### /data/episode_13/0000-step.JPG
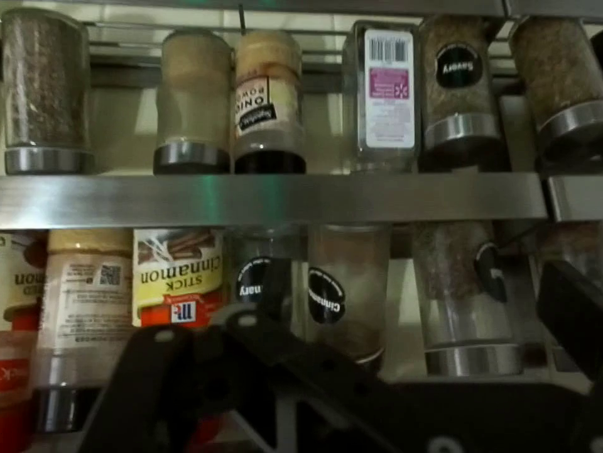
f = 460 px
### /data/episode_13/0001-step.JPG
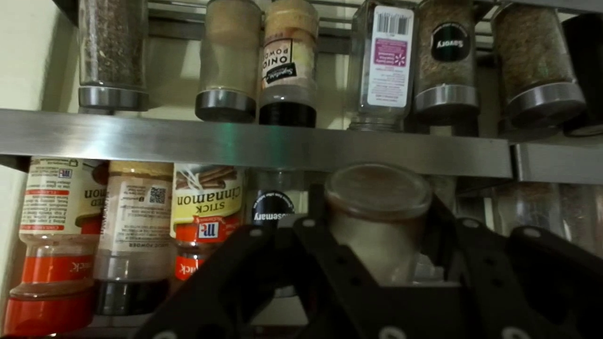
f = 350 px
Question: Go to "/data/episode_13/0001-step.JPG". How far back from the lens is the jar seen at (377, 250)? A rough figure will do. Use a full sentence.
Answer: The jar seen at (377, 250) has a depth from the camera of 142 mm.

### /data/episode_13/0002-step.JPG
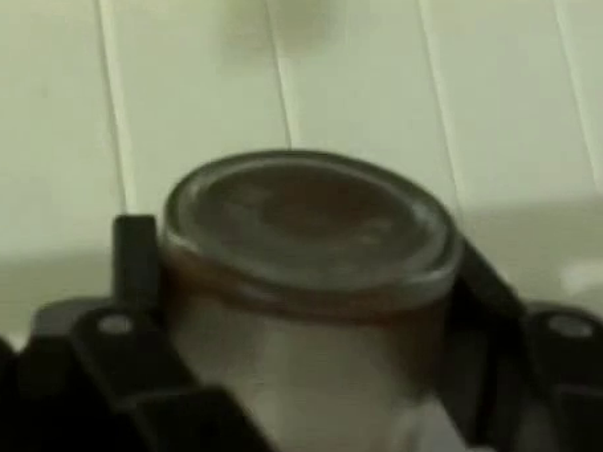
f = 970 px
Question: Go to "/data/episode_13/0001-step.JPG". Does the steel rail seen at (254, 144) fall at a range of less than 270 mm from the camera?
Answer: yes

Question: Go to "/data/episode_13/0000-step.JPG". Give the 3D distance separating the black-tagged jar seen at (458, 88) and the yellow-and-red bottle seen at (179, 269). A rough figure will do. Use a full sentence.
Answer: Going straight from the black-tagged jar seen at (458, 88) to the yellow-and-red bottle seen at (179, 269) covers 180 mm.

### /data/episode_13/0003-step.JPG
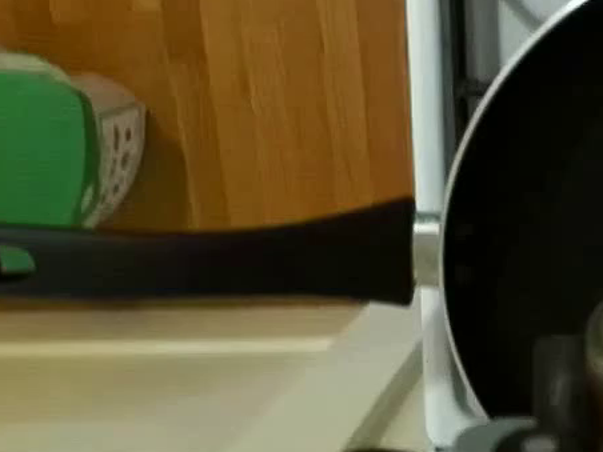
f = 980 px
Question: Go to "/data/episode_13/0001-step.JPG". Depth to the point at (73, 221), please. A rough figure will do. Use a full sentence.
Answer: Measured from the camera, the point at (73, 221) is 208 mm away.

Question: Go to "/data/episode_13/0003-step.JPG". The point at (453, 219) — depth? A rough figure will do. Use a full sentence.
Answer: The point at (453, 219) has a depth from the camera of 397 mm.

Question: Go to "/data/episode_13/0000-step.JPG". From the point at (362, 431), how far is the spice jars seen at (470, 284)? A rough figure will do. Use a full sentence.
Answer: The vector from the point at (362, 431) to the spice jars seen at (470, 284) has a length of 183 mm.

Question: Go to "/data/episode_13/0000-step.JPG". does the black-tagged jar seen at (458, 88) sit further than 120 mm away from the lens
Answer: yes

